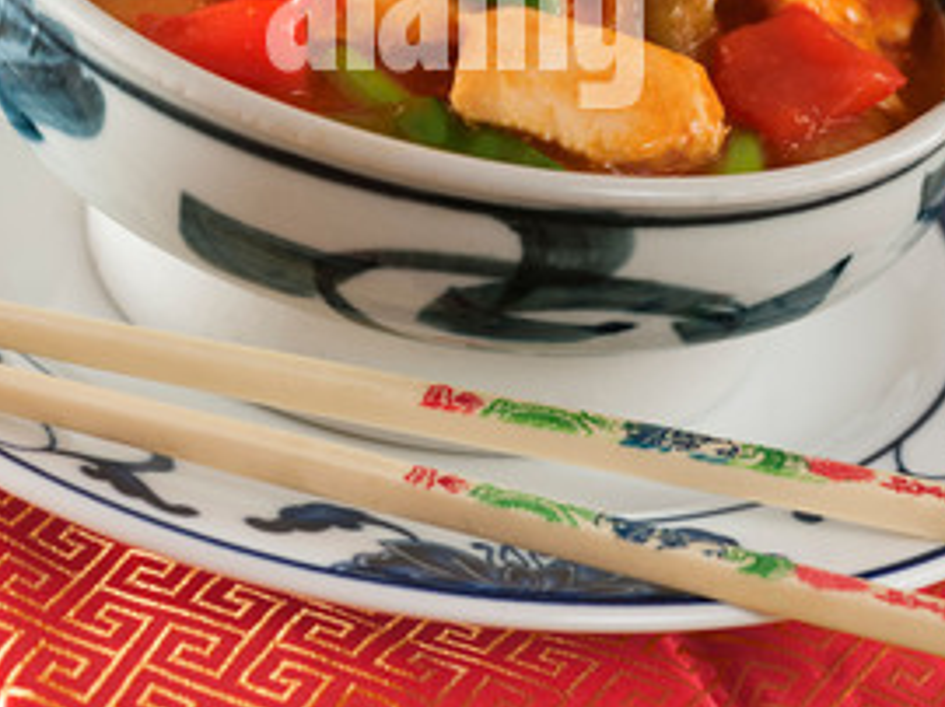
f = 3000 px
the red bell pepper piece seen at (796, 78) distance from lens (centimetres):
44.6
